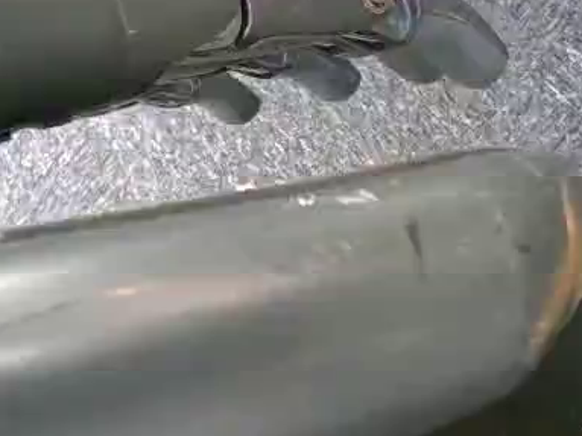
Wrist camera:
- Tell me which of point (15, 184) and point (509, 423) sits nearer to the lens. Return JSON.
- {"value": "point (509, 423)"}
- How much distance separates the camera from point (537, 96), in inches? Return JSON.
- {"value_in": 23.1}
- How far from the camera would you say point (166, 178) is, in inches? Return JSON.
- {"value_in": 31.7}
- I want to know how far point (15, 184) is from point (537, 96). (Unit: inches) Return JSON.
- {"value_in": 28.4}
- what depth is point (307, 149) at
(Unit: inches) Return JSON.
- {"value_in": 27.8}
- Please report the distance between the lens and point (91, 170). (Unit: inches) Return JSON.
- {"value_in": 34.6}
